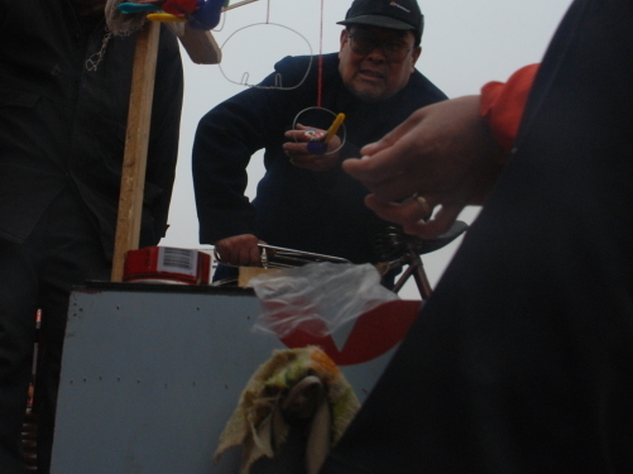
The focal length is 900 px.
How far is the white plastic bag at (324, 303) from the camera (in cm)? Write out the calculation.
Endpoints: (260, 305), (395, 294)
Actual size ≈ 15.8 cm
Apparent size = √((395 - 260)² + (305 - 294)²) = 135 px
Distance from the camera = focal length · actual size / apparent size = 900 · 15.8 / 135 = 105.3 cm
